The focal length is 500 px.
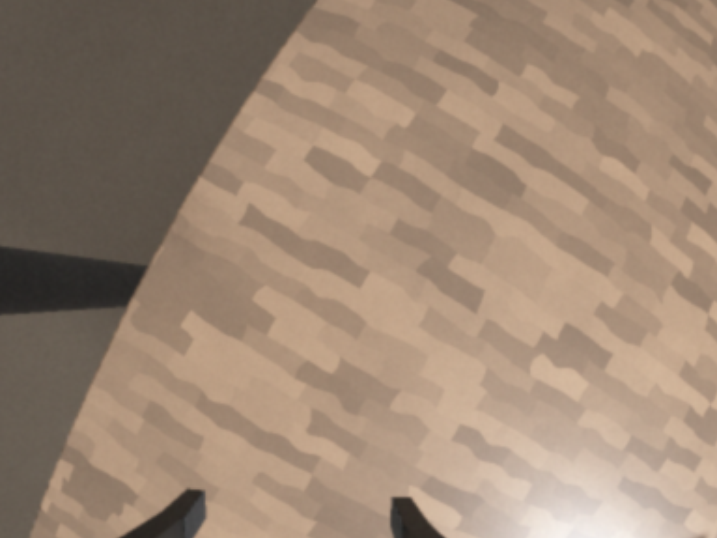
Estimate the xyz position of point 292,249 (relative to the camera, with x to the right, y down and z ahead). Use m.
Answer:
(-0.034, -0.010, 0.257)

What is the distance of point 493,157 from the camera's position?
0.262 m

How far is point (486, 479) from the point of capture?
0.253 meters

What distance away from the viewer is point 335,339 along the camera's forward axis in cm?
25.5

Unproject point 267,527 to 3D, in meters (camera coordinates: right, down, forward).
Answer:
(-0.049, 0.143, 0.249)

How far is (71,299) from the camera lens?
665mm

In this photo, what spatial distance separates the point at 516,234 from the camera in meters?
0.260

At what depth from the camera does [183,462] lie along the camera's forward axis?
249mm

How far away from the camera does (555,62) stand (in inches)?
10.46

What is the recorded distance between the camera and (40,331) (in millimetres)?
1126

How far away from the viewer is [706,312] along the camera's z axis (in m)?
0.261
